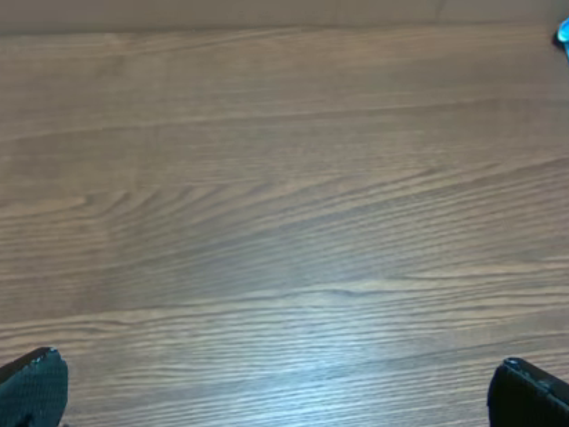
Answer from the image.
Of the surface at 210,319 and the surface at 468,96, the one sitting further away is the surface at 468,96.
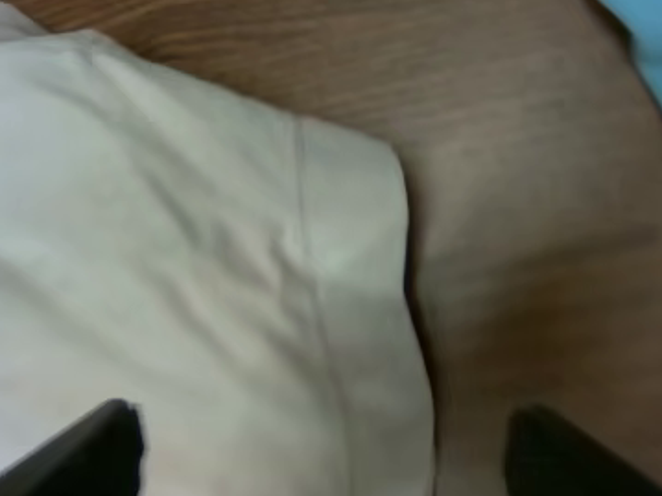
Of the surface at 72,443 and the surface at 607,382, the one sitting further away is the surface at 607,382.
